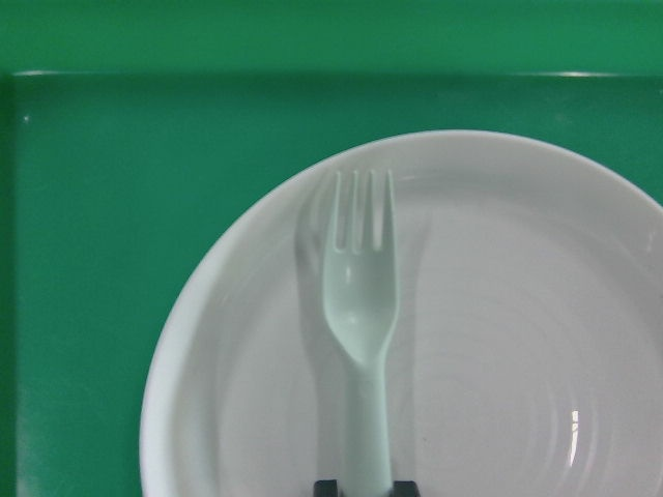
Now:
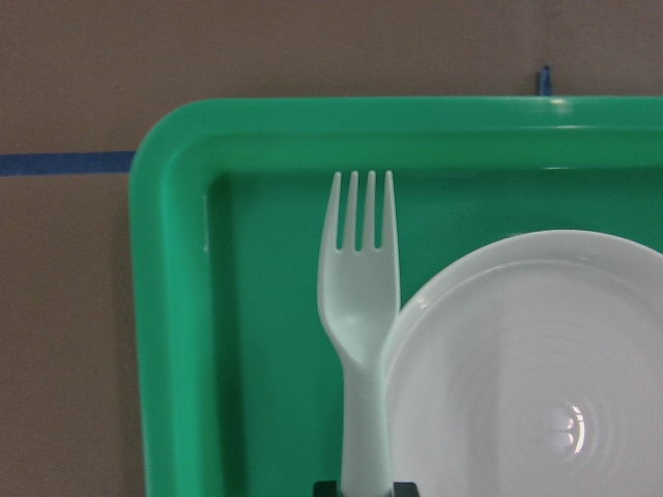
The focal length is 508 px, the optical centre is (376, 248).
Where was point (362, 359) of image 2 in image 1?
moved
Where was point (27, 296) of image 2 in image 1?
out of view
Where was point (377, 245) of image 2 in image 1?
moved
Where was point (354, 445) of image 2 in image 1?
moved
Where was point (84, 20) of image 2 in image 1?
out of view
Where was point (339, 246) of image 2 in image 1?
moved
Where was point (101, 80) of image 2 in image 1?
out of view
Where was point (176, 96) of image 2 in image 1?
out of view
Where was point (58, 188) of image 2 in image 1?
out of view
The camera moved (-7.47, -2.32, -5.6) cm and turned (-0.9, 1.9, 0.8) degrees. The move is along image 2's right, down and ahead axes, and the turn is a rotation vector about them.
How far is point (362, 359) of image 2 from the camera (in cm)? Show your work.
In image 1: it moved, so can't triangulate
Depth ≈ 15.0 cm
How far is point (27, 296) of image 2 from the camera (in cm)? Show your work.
In image 1: out of view, so can't triangulate
Depth ≈ 23.2 cm
